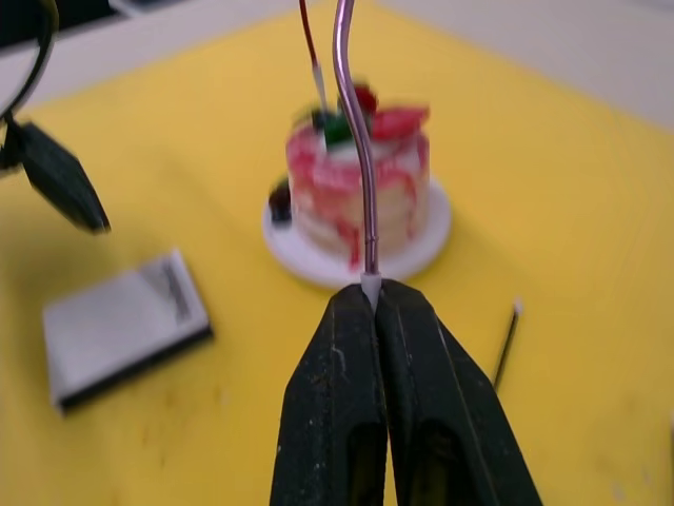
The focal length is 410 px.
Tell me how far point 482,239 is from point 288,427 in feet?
0.78

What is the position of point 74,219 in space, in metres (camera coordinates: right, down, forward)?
(-0.128, -0.014, 0.197)

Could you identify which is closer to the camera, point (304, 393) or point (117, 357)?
point (304, 393)

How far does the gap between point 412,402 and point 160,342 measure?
19.9 cm

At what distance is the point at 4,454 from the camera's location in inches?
7.88

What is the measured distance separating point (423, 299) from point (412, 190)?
143 mm

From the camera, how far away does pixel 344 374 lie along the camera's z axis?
0.211 feet

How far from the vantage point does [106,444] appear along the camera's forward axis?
0.20 m

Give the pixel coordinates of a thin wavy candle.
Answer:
(355,138)

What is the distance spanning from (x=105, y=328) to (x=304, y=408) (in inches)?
8.51

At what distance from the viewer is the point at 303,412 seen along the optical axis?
0.201ft

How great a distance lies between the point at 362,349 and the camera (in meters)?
0.07

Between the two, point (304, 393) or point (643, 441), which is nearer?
point (304, 393)

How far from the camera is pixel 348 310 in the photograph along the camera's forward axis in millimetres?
79

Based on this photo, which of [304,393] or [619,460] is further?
[619,460]

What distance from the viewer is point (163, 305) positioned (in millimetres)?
241

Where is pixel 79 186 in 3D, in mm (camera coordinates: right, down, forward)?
(-122, -30, 193)

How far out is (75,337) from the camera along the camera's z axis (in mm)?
231
